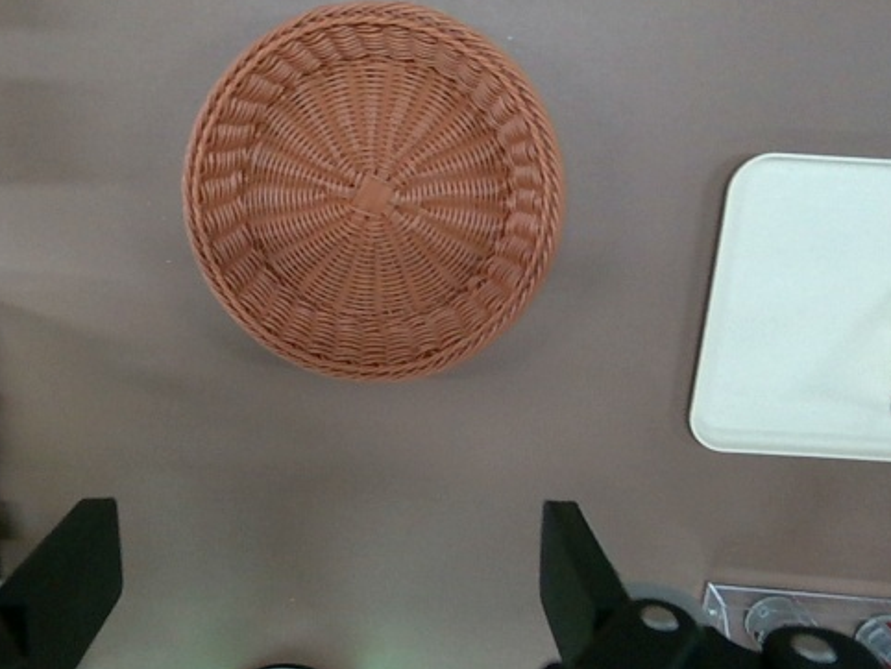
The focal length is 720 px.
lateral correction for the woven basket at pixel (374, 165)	right by 0.2 centimeters
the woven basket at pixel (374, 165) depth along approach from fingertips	44.2 centimeters
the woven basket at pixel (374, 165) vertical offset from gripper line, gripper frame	up by 7.5 centimeters
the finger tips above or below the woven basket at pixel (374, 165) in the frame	below
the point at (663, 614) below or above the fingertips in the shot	below
